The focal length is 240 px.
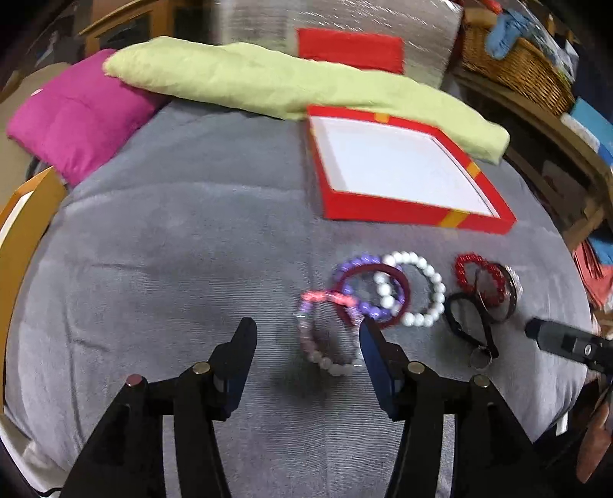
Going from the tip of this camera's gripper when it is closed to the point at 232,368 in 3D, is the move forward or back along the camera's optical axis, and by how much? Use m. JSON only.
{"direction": "back", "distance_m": 0.050}

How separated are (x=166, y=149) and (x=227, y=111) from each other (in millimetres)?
147

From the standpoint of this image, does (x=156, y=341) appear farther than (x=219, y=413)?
Yes

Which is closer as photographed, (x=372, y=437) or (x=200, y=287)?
(x=372, y=437)

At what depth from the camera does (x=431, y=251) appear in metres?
0.200

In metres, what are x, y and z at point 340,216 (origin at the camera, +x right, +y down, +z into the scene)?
(0.031, -0.041, 0.205)

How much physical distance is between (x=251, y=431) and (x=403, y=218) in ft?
0.701

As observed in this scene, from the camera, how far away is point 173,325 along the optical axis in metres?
0.137

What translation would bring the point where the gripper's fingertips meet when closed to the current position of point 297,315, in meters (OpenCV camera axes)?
(-0.006, 0.000, 0.023)

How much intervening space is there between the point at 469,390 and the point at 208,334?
0.145 metres

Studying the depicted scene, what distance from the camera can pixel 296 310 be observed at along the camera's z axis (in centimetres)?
15.6

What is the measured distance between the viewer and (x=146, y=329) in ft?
0.435

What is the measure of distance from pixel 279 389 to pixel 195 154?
0.289 meters

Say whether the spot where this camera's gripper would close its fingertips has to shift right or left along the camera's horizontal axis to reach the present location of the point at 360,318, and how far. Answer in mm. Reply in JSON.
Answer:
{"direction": "right", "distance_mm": 37}

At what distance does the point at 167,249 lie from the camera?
0.172m

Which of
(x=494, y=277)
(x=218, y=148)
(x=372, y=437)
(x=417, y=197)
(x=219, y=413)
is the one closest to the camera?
(x=219, y=413)

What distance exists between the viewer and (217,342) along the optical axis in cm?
13.6

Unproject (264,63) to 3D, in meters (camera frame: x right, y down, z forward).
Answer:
(-0.075, -0.359, 0.306)

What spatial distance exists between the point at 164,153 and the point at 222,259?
224 millimetres

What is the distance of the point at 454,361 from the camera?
0.460 feet

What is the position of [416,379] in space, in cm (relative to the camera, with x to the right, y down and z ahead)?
(4.0, 4.2, 7.1)

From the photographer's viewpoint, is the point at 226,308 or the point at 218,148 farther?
the point at 218,148

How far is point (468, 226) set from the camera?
0.222 meters

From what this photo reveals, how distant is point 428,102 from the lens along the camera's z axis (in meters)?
0.370

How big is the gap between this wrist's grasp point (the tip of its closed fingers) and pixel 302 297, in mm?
33

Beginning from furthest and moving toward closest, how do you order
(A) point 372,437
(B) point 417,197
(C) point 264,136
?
1. (C) point 264,136
2. (B) point 417,197
3. (A) point 372,437

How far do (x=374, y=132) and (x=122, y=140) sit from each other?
1.470ft
